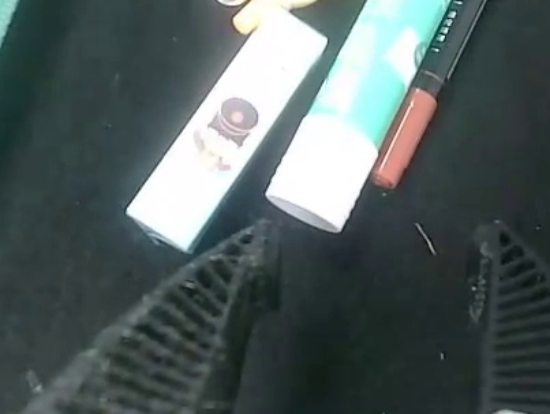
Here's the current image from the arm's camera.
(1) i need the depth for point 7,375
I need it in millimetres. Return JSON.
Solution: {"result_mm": 147}
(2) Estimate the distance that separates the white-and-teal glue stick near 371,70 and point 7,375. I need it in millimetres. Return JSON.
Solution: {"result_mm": 110}
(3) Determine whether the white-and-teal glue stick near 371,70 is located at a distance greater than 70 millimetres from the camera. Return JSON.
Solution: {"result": true}
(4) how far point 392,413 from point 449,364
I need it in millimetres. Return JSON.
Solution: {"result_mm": 19}
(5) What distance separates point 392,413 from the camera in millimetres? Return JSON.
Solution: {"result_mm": 155}
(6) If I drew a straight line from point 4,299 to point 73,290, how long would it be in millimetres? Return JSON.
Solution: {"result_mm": 15}
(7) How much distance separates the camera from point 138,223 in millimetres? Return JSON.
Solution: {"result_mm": 144}
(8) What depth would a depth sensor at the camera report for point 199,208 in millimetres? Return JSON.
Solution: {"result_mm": 141}
